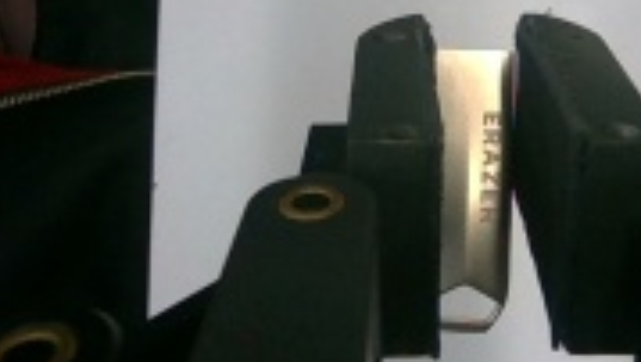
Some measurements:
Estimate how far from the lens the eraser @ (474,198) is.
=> 9.4 cm.
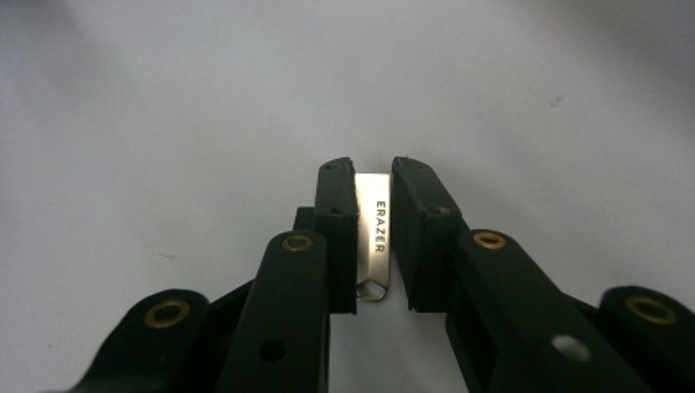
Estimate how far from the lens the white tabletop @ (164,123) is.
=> 13.5 cm.
